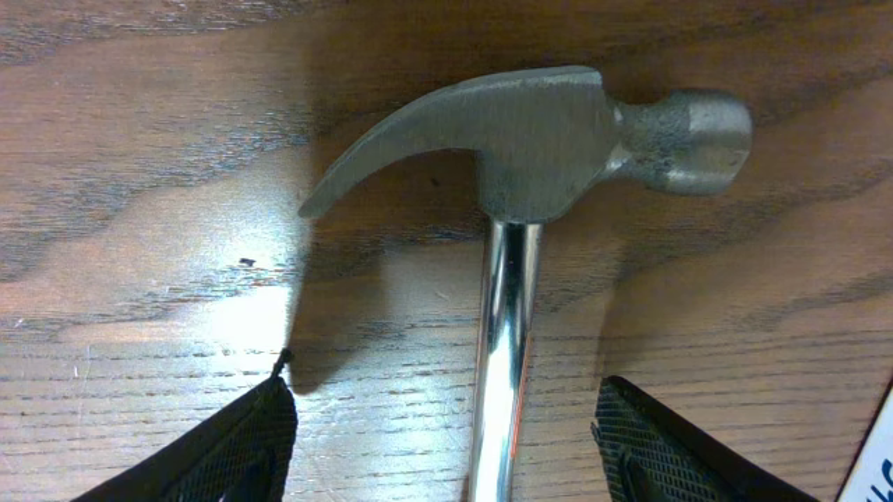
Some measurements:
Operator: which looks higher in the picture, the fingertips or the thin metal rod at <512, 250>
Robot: the thin metal rod at <512, 250>
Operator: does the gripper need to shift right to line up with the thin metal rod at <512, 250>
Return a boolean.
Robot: true
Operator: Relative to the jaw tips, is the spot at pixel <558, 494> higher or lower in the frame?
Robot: lower
